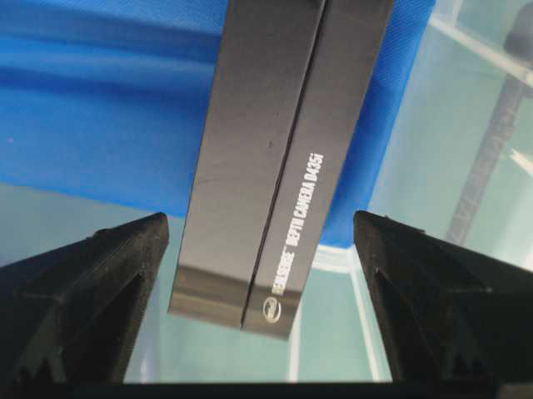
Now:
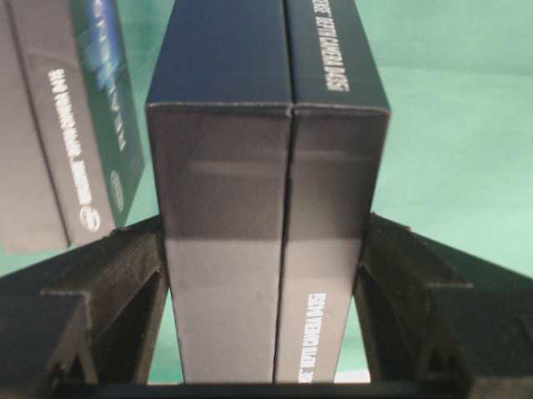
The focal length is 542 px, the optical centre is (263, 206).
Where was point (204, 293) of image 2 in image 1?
out of view
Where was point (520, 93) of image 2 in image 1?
out of view
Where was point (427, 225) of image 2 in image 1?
out of view
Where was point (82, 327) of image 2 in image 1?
on the gripper
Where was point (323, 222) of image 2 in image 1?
out of view
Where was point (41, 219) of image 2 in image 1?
out of view
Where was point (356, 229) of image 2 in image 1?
moved
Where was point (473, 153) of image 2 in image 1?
out of view
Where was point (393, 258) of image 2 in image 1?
on the gripper
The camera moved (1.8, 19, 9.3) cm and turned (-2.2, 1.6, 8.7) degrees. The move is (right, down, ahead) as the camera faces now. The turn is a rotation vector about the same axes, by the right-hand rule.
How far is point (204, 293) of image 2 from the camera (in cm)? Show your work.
In image 1: out of view, so can't triangulate
Estimated depth ~ 14.6 cm
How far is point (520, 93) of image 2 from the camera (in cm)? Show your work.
In image 1: out of view, so can't triangulate
Estimated depth ~ 32.6 cm
